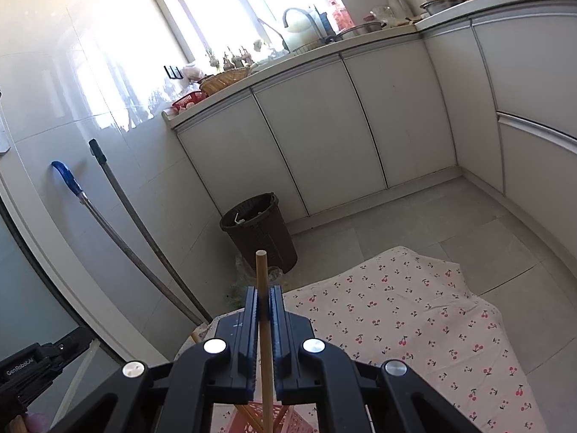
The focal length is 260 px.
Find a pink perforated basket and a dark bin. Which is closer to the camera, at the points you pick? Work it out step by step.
Pink perforated basket: pixel (294, 432), depth ≈ 24.9 cm
Dark bin: pixel (264, 228), depth ≈ 98.9 cm
Comparison: 24.9 < 98.9
Answer: pink perforated basket
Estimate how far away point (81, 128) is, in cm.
59.8
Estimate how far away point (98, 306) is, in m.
0.414
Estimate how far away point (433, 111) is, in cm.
90.0
